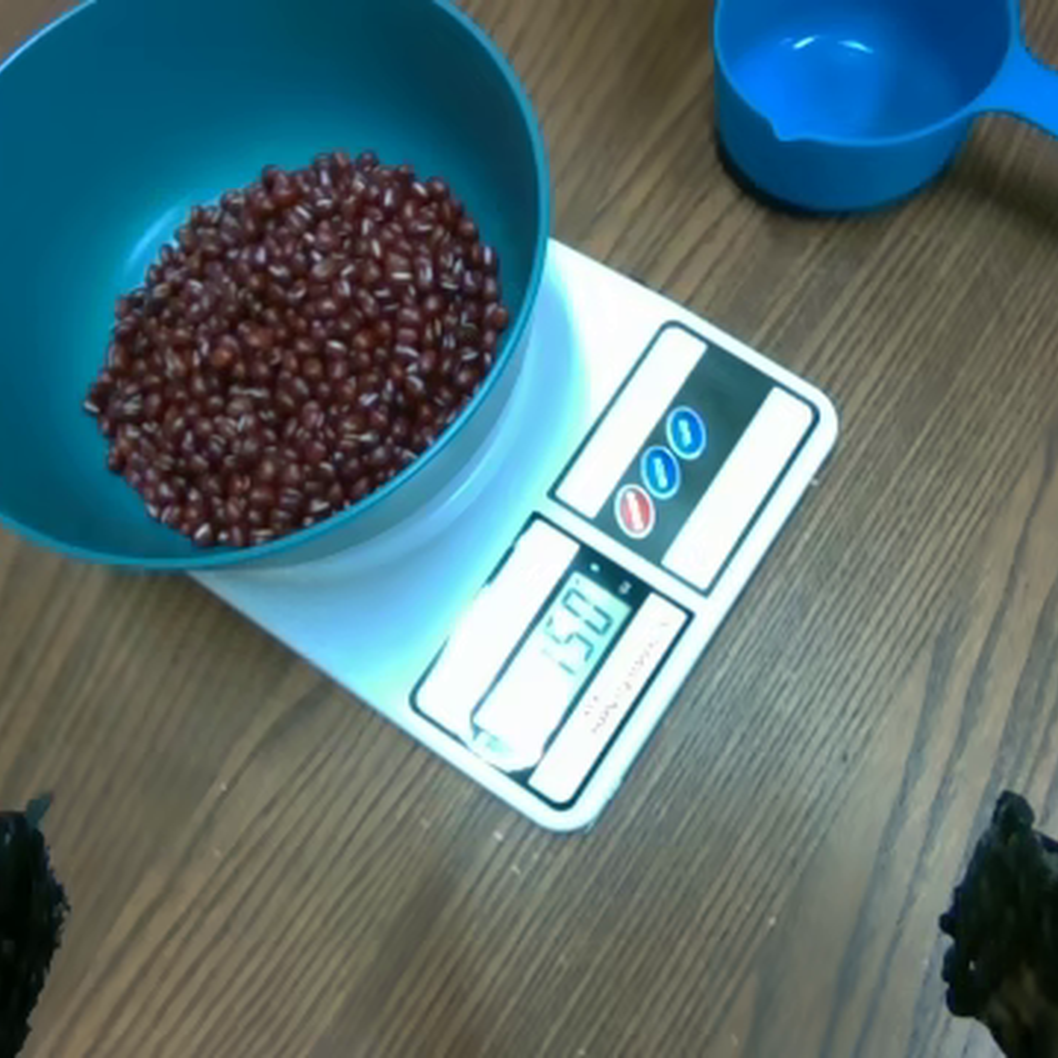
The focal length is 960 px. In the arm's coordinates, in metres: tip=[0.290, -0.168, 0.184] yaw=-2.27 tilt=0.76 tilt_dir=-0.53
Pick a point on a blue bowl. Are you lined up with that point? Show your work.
Blue bowl: pixel (171, 92)
Spot straight below the gripper: (619, 835)
Gap right in the image ~ -0.123 m
Gap up in the image ~ 0.206 m
Image right, in the arm's axes = (cos(yaw), sin(yaw)) = (cos(-2.27), sin(-2.27)) = (-0.644, -0.765)
Image up, in the arm's axes = (-sin(yaw), cos(yaw)) = (0.765, -0.644)
Move = gap right * image right + gap up * image up = -0.123 * (-0.644, -0.765) + 0.206 * (0.765, -0.644) = (0.237, -0.039) m
New position = tip + move = (0.290, -0.168) + (0.237, -0.039) = (0.527, -0.207) m
Distance to move = sqrt(0.237**2 + (-0.039)**2) = 0.240 m
Lined up (within 0.02 m)? 0.240 >= 0.02, so no
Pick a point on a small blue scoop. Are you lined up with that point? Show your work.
Small blue scoop: pixel (856, 77)
Spot straight below the gripper: (619, 835)
Gap right in the image ~ 0.086 m
Gap up in the image ~ 0.246 m
Image right, in the arm's axes = (cos(yaw), sin(yaw)) = (cos(-2.27), sin(-2.27)) = (-0.644, -0.765)
Image up, in the arm's axes = (-sin(yaw), cos(yaw)) = (0.765, -0.644)
Move = gap right * image right + gap up * image up = 0.086 * (-0.644, -0.765) + 0.246 * (0.765, -0.644) = (0.133, -0.224) m
New position = tip + move = (0.290, -0.168) + (0.133, -0.224) = (0.423, -0.392) m
Distance to move = sqrt(0.133**2 + (-0.224)**2) = 0.261 m
Lined up (within 0.02 m)? 0.261 >= 0.02, so no
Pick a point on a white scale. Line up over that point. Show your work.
White scale: pixel (509, 621)
Spot straight below the gripper: (619, 835)
Gap right in the image ~ -0.030 m
Gap up in the image ~ 0.059 m
Image right, in the arm's axes = (cos(yaw), sin(yaw)) = (cos(-2.27), sin(-2.27)) = (-0.644, -0.765)
Image up, in the arm's axes = (-sin(yaw), cos(yaw)) = (0.765, -0.644)
Move = gap right * image right + gap up * image up = -0.030 * (-0.644, -0.765) + 0.059 * (0.765, -0.644) = (0.064, -0.015) m
New position = tip + move = (0.290, -0.168) + (0.064, -0.015) = (0.354, -0.183) m
Distance to move = sqrt(0.064**2 + (-0.015)**2) = 0.066 m
Lined up already (within 0.02 m)? 0.066 >= 0.02, so no
